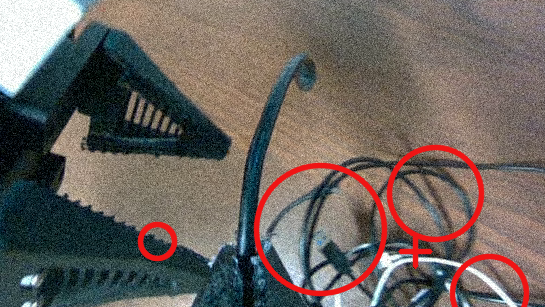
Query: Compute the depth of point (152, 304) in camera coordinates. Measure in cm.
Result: 41.0 cm.
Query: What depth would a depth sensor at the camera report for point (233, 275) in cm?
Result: 8.0 cm.
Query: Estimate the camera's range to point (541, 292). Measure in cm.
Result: 31.5 cm.
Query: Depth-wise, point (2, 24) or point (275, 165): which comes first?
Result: Point (2, 24).
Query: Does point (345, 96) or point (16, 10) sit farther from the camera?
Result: Point (345, 96).
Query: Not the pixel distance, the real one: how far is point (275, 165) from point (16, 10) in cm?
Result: 34.7 cm.
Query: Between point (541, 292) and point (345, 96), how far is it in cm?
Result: 24.9 cm.
